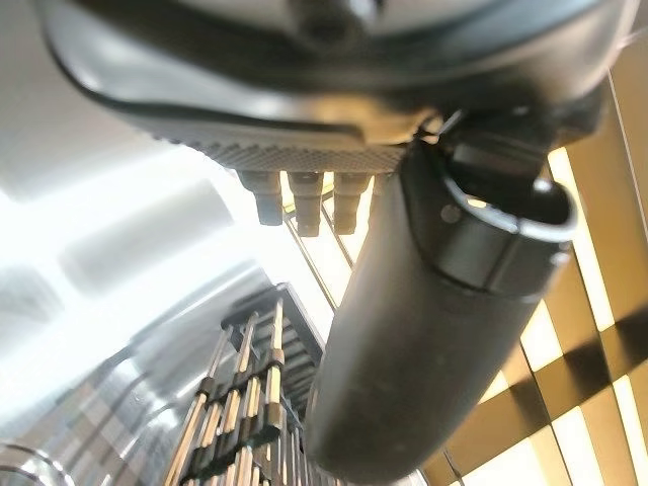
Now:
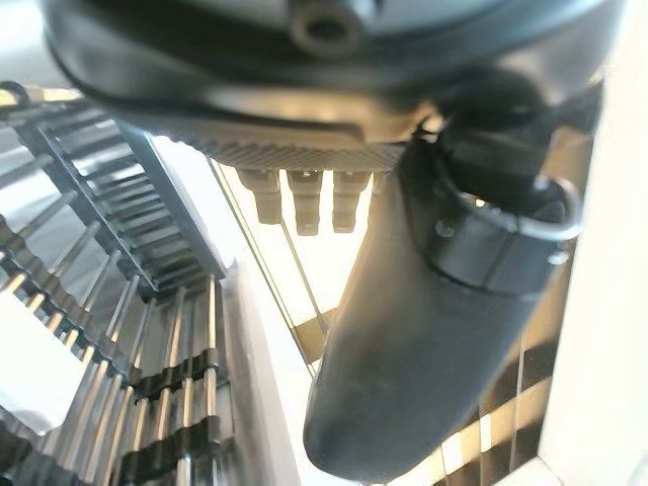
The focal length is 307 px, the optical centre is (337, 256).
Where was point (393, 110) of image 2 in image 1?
on the gripper
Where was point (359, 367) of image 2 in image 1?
on the gripper
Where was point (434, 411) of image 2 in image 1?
on the gripper
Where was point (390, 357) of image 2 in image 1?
on the gripper
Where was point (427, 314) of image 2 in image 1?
on the gripper
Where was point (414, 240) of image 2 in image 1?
on the gripper
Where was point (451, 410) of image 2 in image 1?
on the gripper
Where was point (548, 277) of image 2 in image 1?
on the gripper
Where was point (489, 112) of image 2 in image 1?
on the gripper
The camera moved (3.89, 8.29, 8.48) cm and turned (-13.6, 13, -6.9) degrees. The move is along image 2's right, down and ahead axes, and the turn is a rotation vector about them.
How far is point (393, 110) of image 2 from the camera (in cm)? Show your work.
In image 1: it moves with the camera, so can't triangulate
Depth by eye ≈ 5.2 cm
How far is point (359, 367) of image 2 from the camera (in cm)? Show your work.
In image 1: it moves with the camera, so can't triangulate
Depth by eye ≈ 7.7 cm
